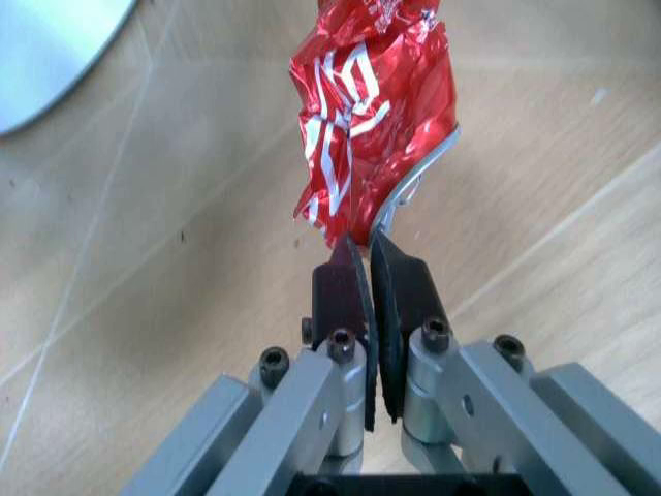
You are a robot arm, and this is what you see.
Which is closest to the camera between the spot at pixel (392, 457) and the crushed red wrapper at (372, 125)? The crushed red wrapper at (372, 125).
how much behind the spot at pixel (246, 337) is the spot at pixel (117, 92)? 11.1 centimeters.
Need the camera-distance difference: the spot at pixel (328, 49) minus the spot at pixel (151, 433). -8.3 centimeters.
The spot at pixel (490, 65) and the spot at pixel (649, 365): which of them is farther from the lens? The spot at pixel (490, 65).
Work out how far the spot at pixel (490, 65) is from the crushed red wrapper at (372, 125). 11.7 centimeters.
